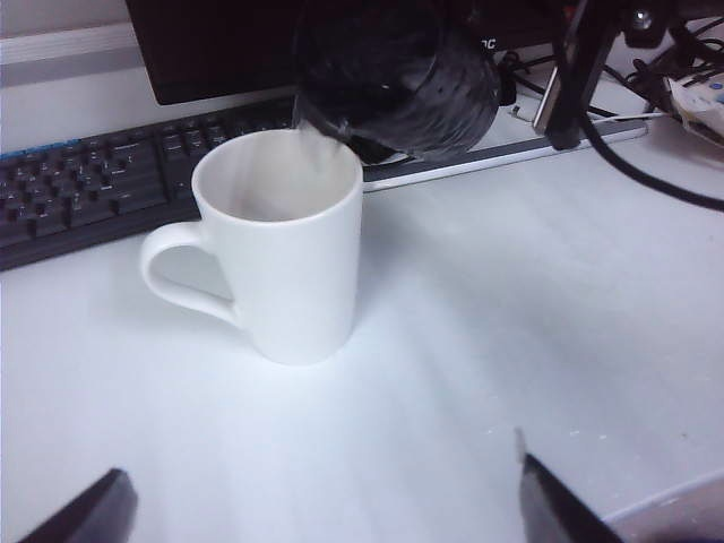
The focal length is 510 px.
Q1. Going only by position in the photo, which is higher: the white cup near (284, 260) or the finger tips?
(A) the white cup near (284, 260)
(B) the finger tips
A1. (A) the white cup near (284, 260)

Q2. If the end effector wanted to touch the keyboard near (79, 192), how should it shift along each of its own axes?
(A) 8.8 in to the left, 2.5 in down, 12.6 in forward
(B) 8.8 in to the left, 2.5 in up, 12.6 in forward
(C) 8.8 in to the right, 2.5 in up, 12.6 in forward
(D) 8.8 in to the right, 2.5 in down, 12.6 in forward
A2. (A) 8.8 in to the left, 2.5 in down, 12.6 in forward

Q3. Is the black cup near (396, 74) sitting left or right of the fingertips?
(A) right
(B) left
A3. (A) right

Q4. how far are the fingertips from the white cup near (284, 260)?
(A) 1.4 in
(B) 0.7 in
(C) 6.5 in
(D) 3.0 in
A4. (C) 6.5 in

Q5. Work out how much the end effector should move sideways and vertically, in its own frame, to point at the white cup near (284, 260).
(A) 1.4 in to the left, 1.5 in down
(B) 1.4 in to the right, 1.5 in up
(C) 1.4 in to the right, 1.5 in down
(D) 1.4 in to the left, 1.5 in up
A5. (A) 1.4 in to the left, 1.5 in down

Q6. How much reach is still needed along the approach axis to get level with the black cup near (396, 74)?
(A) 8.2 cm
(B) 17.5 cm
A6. (B) 17.5 cm

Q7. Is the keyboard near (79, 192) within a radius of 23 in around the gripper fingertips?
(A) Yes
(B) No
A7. (A) Yes

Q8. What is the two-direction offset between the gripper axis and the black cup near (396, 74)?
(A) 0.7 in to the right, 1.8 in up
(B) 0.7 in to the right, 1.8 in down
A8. (A) 0.7 in to the right, 1.8 in up

